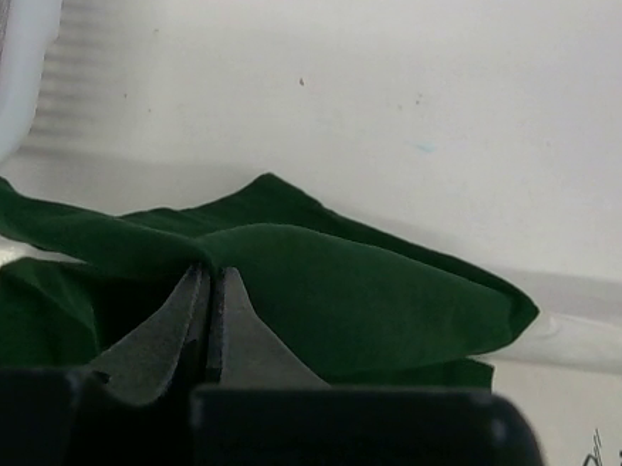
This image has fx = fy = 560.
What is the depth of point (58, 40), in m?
0.307
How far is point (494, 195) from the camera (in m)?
0.369
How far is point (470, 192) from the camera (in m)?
0.365
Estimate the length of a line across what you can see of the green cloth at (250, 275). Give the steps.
Actual size ~ 29.3 cm
Opposite edges: (6, 264), (518, 289)
Size in the image = sqrt((518 - 6)**2 + (289 - 264)**2) = 513 px
